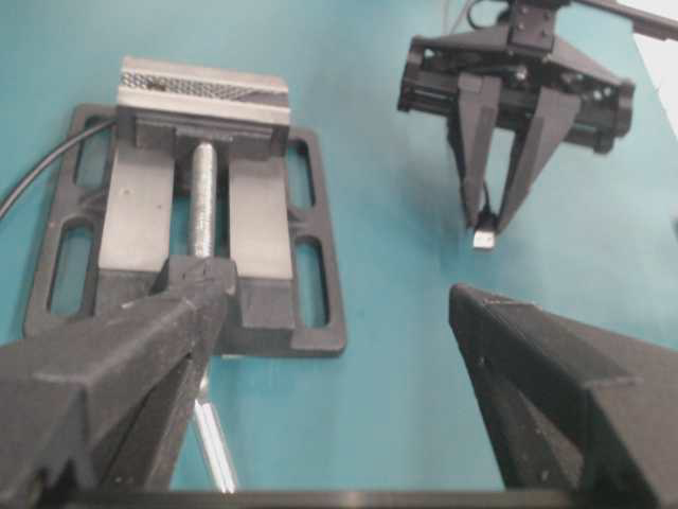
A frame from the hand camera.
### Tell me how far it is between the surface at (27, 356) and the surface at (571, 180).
47.9 centimeters

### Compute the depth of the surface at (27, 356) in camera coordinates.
9.8 centimeters

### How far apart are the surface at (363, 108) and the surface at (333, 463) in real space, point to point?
28.5 centimeters

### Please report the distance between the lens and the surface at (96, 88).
45.3 centimeters

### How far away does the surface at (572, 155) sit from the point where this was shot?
53.7 centimeters

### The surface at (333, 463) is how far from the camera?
31.6 centimeters

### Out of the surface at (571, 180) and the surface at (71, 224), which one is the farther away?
The surface at (571, 180)

